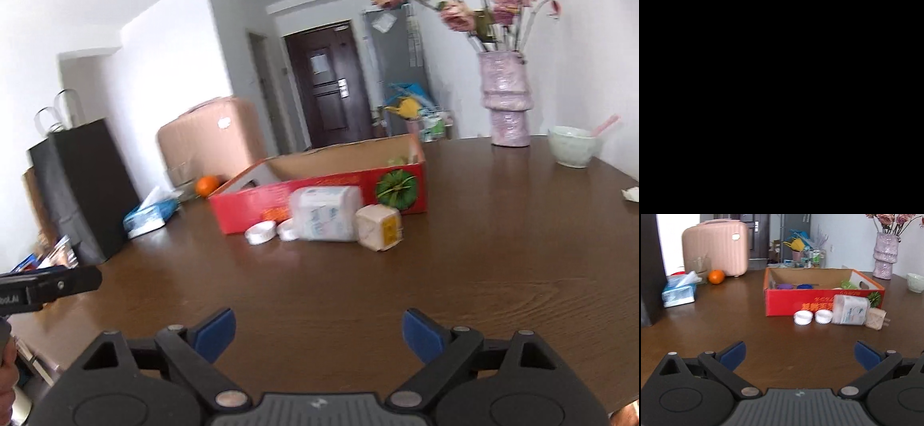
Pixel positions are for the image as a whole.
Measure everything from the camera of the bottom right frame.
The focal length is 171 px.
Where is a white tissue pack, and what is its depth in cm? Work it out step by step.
Position in the image: (849, 310)
Edges: (832, 308), (868, 312)
Apparent span = √((868 - 832)² + (312 - 308)²) = 36 px
Real span ≈ 8.4 cm
Distance from the camera = focal length · real span / apparent span = 171 · 8.4 / 36 = 39.9 cm
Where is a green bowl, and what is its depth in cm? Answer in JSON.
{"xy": [917, 282], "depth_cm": 63.3}
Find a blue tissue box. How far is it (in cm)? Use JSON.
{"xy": [680, 293], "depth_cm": 42.0}
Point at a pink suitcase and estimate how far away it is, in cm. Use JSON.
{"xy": [717, 248], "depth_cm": 61.2}
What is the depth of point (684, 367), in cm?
6.6
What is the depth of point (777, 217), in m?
4.358
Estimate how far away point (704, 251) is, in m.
0.601
